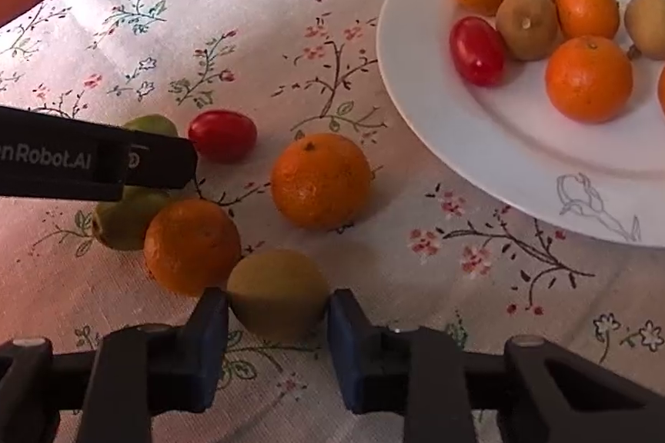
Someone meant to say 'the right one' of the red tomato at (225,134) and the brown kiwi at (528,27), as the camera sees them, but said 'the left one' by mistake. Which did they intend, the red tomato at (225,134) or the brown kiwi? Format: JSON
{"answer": "the brown kiwi"}

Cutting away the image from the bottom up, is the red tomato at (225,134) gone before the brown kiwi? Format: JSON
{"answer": "yes"}

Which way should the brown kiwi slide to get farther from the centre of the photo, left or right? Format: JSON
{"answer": "right"}

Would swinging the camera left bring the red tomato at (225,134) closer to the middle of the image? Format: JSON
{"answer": "yes"}

